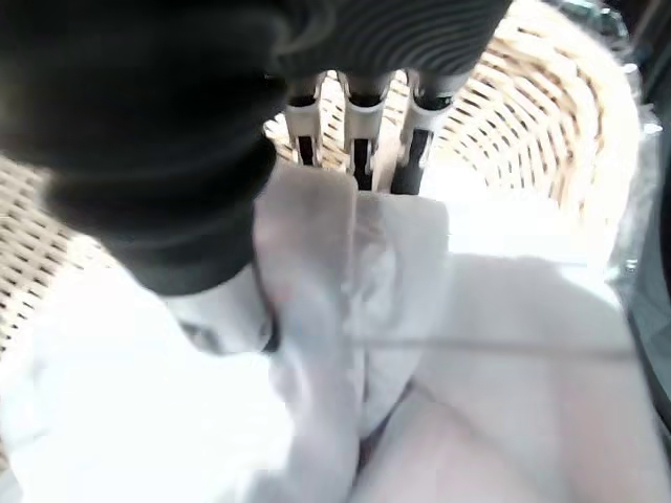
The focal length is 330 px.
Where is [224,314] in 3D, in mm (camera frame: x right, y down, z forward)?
(-25, 13, 88)

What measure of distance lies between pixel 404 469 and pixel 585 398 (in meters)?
0.080

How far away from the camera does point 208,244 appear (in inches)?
2.80

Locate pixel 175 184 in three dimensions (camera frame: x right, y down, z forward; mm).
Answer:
(-25, -15, 58)

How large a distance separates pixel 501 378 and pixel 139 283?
0.133 metres

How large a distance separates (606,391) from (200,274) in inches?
6.25

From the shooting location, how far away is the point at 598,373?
133 mm

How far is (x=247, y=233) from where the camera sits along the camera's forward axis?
3.07 inches

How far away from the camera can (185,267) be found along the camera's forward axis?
0.241ft

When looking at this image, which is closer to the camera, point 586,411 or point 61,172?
point 61,172

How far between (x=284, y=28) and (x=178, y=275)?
52mm

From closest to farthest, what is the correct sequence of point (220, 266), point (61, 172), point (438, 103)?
point (61, 172)
point (220, 266)
point (438, 103)

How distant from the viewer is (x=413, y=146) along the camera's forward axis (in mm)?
119

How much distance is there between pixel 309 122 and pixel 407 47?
0.210ft

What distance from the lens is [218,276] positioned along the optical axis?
3.11 inches

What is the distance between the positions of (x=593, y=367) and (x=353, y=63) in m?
0.147

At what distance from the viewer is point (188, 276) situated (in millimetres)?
75

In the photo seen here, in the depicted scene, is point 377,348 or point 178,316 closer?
point 178,316

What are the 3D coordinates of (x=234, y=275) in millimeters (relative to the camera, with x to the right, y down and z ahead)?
(-21, 2, 82)

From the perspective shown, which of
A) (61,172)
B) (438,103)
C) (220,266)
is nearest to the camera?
(61,172)

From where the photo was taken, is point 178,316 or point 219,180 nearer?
point 219,180

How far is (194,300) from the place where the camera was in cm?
8.0

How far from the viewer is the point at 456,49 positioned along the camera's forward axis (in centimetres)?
7.5
